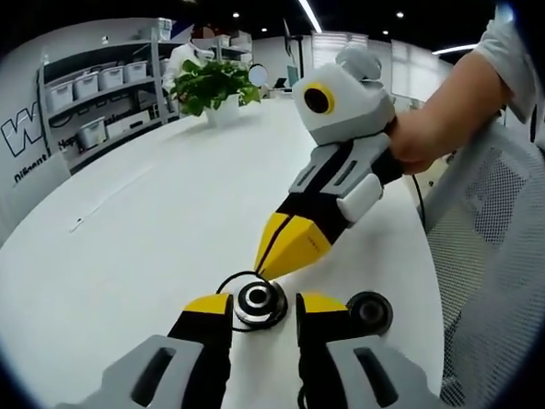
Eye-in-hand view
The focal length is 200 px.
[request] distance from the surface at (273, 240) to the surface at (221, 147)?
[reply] Around 42cm.
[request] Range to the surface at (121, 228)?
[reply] Around 23cm.
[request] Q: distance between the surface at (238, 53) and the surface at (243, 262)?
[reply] Around 462cm.
